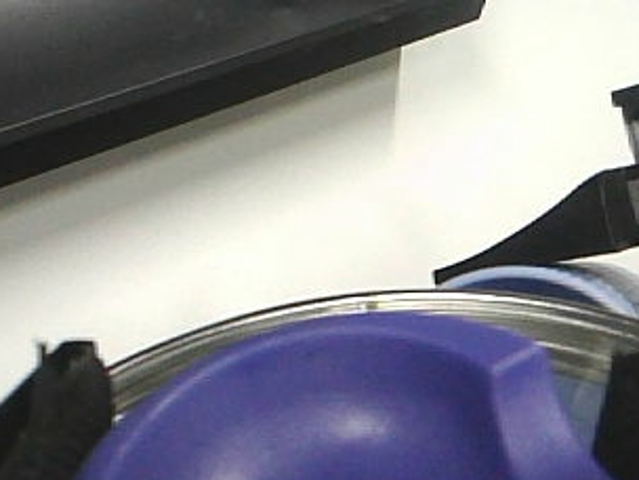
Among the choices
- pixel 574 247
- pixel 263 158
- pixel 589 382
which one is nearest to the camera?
pixel 589 382

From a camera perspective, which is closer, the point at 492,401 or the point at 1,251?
the point at 492,401

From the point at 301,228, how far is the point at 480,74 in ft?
0.483

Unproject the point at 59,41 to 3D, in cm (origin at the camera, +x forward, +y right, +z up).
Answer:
(41.7, -10.4, 8.0)

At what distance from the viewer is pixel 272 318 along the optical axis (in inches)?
7.40

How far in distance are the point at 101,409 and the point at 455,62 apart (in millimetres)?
505

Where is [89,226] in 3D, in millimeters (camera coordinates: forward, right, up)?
(485, -106, 7)

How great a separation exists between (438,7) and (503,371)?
0.405 m

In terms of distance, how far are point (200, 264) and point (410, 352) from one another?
417mm

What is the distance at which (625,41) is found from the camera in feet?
2.198

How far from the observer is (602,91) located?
66.7cm

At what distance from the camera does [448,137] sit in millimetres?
599

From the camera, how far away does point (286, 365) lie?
0.371 feet

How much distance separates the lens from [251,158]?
0.525 meters

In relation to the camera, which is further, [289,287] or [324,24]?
[289,287]

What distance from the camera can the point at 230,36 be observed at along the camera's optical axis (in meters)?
0.446

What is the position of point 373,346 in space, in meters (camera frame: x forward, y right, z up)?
(0.113, 0.006, -0.011)

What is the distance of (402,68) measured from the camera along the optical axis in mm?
568

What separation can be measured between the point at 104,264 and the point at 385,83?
18.2 centimetres

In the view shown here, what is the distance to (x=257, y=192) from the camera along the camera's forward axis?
0.532 m

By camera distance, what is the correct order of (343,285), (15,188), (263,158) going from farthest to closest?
(343,285), (263,158), (15,188)

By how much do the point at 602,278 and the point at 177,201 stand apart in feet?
0.860

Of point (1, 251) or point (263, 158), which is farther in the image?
point (263, 158)
